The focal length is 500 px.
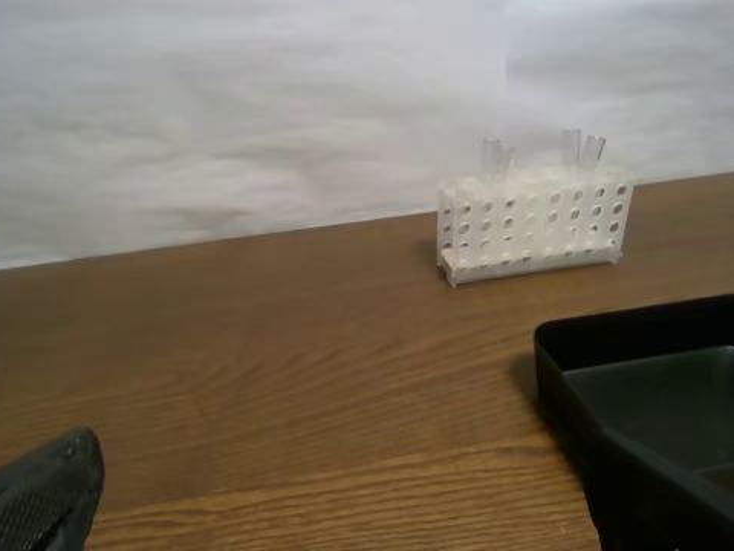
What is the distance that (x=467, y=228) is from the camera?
48.5 cm

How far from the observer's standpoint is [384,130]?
597 mm

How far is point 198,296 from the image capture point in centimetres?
51.2

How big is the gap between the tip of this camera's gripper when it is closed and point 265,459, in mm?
246

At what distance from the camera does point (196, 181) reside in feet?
1.903

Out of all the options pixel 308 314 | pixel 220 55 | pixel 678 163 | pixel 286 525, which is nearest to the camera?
pixel 286 525

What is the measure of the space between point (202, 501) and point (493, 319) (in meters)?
0.280

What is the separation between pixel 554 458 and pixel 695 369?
14.6 centimetres

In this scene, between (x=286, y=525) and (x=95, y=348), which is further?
(x=95, y=348)

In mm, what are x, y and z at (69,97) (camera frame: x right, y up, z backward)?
(-318, 190, -509)

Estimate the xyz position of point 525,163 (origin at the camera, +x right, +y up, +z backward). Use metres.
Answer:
(0.206, 0.147, -0.659)

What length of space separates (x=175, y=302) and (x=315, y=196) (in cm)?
21.9

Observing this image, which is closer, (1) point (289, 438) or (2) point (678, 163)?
(1) point (289, 438)

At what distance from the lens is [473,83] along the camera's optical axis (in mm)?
593

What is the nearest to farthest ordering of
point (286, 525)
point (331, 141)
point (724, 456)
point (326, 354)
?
point (286, 525), point (724, 456), point (326, 354), point (331, 141)

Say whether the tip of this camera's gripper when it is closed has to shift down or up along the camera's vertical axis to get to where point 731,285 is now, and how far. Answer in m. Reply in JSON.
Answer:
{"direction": "up", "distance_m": 0.027}

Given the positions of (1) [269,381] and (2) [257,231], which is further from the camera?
(2) [257,231]

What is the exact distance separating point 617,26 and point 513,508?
0.569 metres

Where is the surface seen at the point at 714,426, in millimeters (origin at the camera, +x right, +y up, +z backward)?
(223, -97, -328)

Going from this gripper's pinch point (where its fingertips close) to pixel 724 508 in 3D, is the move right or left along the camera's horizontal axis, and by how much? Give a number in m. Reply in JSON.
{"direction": "right", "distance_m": 0.052}

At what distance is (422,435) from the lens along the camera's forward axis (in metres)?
0.328

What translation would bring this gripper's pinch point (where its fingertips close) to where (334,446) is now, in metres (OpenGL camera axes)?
(-0.017, -0.076, -0.229)

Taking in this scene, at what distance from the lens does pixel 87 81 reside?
0.506 m

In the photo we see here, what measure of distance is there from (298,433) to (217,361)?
0.378 feet

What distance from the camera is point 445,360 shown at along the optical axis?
40.1 centimetres

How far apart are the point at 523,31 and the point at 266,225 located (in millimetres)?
379

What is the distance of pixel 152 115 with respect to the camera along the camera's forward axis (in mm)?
535
